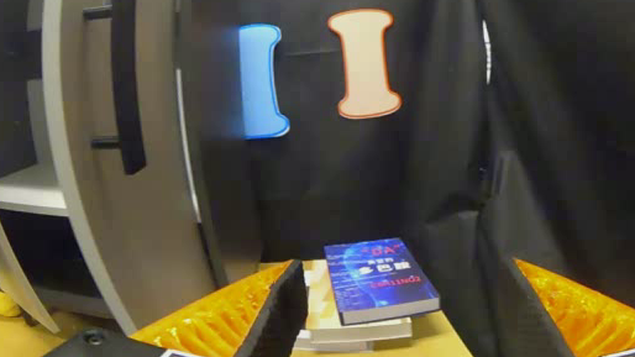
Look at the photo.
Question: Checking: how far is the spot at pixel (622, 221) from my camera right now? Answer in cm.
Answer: 53.8 centimetres

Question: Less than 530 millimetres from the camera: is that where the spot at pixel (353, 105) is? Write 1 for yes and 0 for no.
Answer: 0

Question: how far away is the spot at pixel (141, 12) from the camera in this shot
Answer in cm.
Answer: 28.5 centimetres

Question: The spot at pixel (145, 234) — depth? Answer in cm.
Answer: 29.6 centimetres

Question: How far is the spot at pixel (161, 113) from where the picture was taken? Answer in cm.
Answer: 35.3 centimetres

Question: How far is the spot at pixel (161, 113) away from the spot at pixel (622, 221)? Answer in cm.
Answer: 70.8 centimetres

